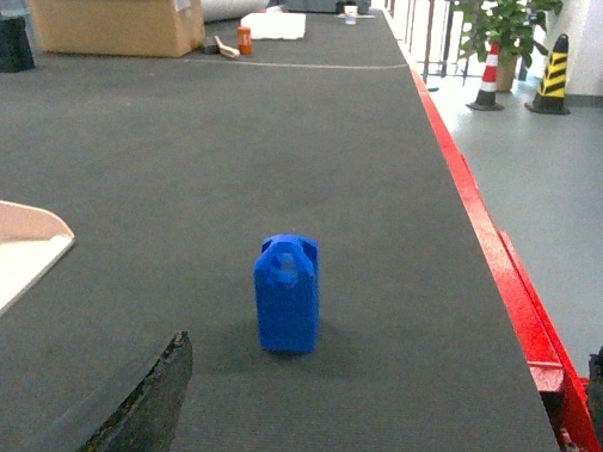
Q1. how far is it the spot at pixel (268,344) to the spot at pixel (350,181)
Measure in cm. Just the number.
A1. 37.5

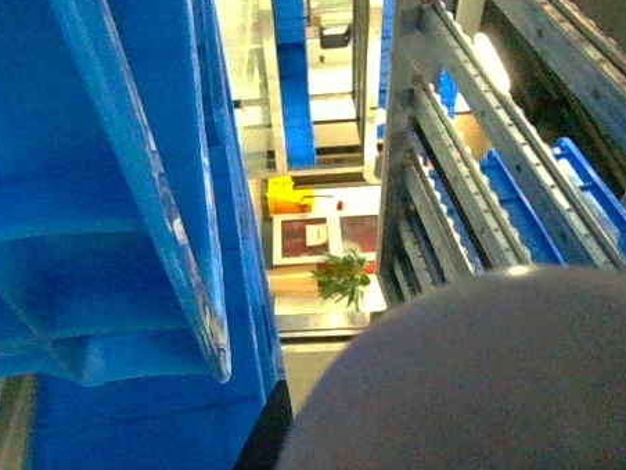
Q2. how far is it the spot at pixel (420,172) to the spot at pixel (409,82)
Measure in cm. Just the number.
A2. 19.1

